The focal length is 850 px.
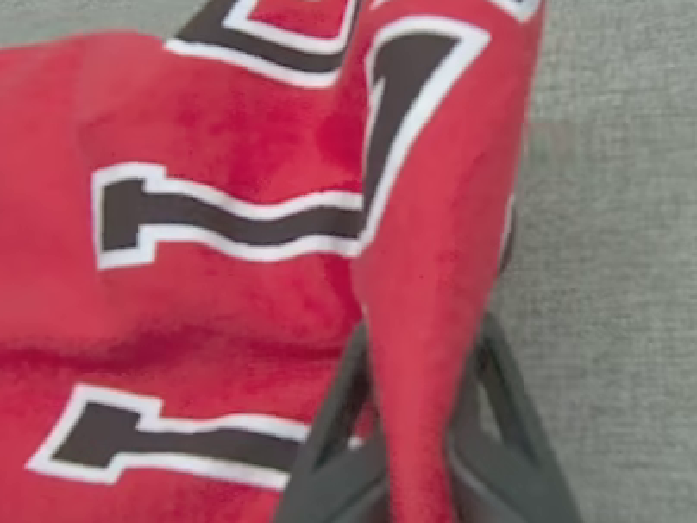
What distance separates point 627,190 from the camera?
0.493 feet

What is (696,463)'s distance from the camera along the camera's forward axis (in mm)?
116

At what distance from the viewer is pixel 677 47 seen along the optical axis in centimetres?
17.2

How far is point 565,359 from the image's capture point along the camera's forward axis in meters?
0.132
